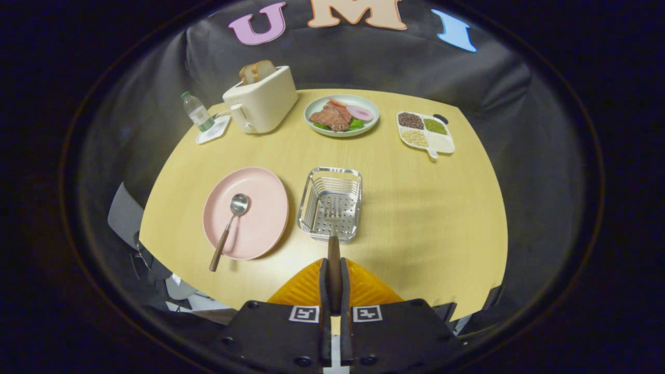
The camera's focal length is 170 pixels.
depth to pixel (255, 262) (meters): 0.27
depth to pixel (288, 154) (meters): 0.39
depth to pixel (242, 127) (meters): 0.39
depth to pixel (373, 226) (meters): 0.29
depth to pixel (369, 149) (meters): 0.38
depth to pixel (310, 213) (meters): 0.27
